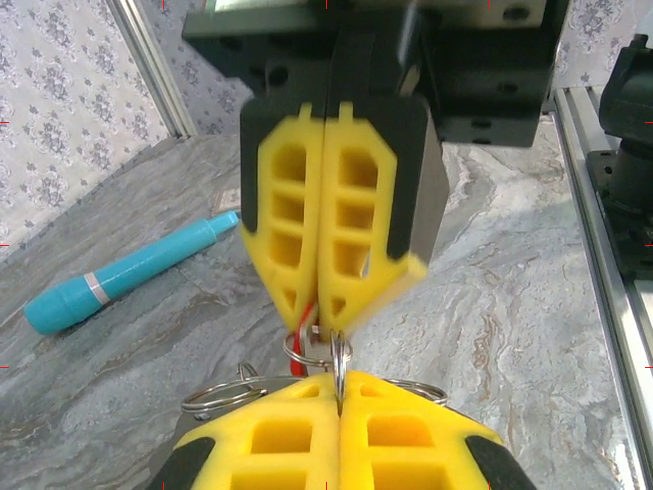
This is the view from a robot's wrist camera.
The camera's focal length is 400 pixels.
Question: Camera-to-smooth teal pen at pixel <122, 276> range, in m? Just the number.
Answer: 0.424

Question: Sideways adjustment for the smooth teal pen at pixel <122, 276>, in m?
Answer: left: 0.227

